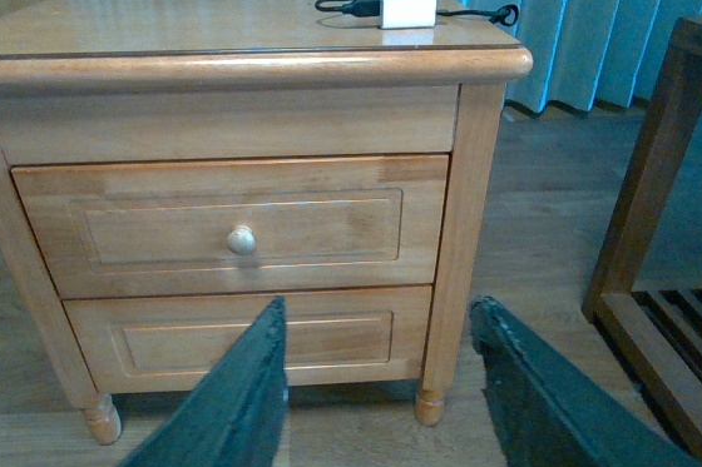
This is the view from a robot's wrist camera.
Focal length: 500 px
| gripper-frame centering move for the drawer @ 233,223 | 100 mm left, 180 mm down |
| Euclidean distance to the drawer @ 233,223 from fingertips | 369 mm |
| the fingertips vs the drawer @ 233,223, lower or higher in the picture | lower |
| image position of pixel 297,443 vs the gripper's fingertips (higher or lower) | lower |
